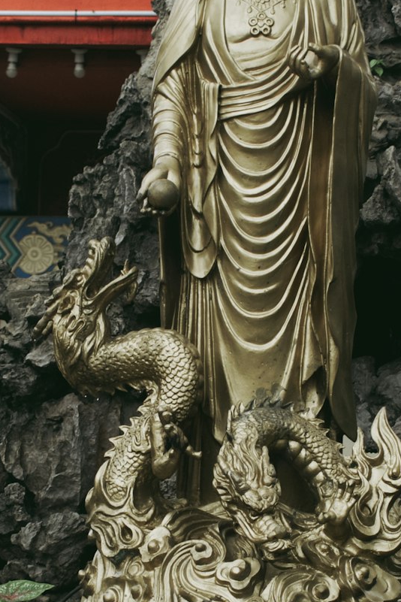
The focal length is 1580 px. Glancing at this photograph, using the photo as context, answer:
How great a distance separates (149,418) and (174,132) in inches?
42.8

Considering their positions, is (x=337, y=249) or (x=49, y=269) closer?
(x=337, y=249)

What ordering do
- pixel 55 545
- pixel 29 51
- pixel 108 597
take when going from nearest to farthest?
pixel 108 597, pixel 55 545, pixel 29 51

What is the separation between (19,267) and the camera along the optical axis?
9143mm

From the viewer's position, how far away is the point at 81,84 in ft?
28.9

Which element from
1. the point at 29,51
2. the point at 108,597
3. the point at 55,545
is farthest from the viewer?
the point at 29,51

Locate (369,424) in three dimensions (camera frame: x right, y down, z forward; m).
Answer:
(0.77, 0.56, 7.17)

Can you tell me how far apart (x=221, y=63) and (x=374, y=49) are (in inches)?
77.2

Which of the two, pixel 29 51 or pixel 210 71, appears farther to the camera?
pixel 29 51

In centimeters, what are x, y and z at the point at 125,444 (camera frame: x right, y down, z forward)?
(-27, 51, 564)

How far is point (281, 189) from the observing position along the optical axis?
5863mm

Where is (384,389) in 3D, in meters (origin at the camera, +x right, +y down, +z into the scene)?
(0.83, 0.40, 7.17)

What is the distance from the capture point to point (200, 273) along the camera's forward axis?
587 cm

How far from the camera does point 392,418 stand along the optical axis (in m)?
7.08

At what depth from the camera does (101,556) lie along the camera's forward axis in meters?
5.48

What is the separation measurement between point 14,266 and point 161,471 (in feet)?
12.2

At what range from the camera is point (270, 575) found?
526 cm

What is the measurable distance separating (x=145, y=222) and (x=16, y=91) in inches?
74.4

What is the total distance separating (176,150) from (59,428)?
67.3 inches

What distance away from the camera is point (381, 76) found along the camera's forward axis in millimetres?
7757

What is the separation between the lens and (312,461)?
5.54m

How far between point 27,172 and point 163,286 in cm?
353

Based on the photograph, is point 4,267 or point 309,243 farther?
point 4,267
